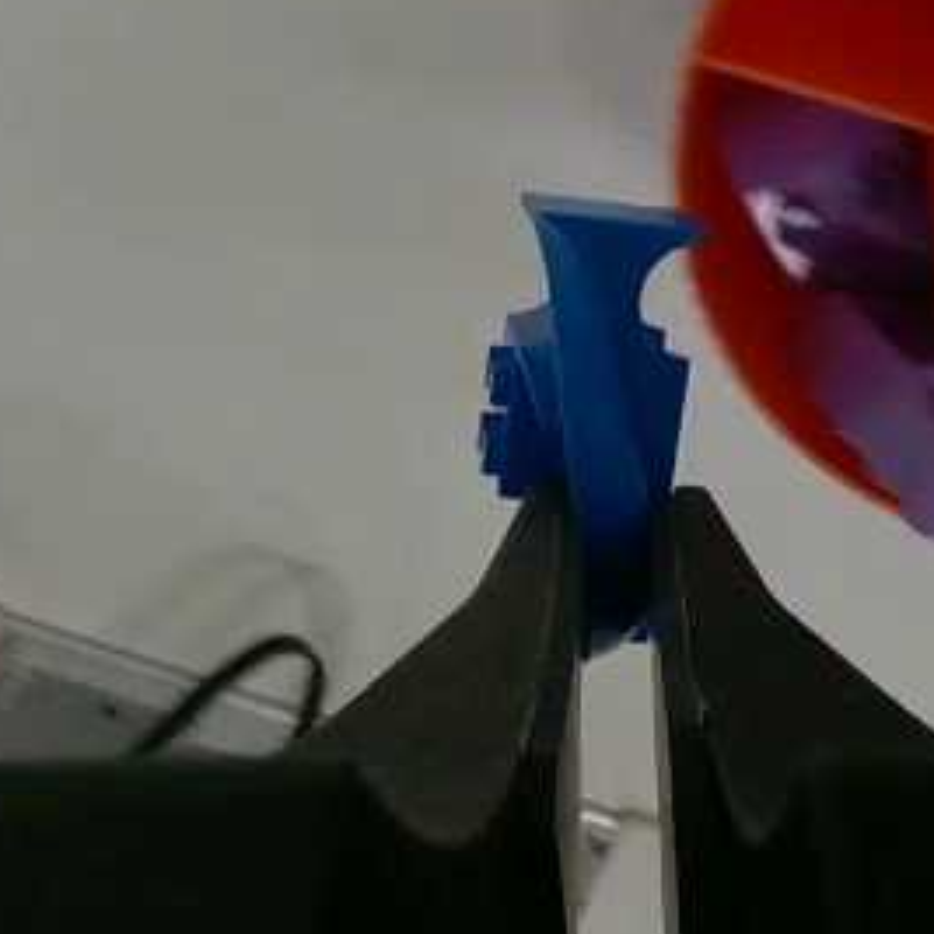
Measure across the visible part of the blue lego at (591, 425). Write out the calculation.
Real span ≈ 2.1 cm
Edges: (484, 413), (675, 436)
Apparent span = √((675 − 484)² + (436 − 413)²) = 192 px
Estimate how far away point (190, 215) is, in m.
0.346
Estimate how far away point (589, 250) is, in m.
0.138
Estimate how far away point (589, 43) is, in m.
0.312
